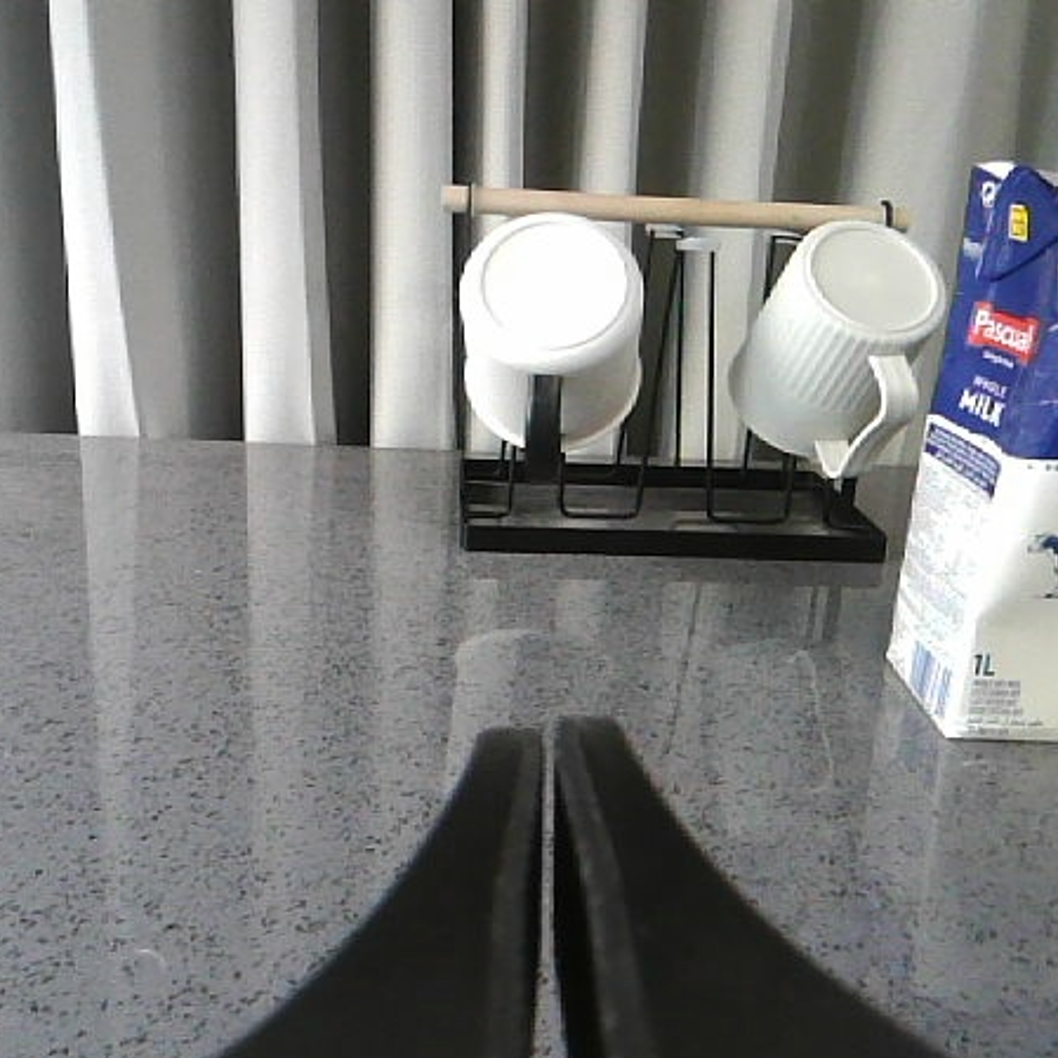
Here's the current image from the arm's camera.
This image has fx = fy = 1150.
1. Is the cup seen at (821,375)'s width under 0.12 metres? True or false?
True
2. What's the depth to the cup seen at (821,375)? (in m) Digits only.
0.557
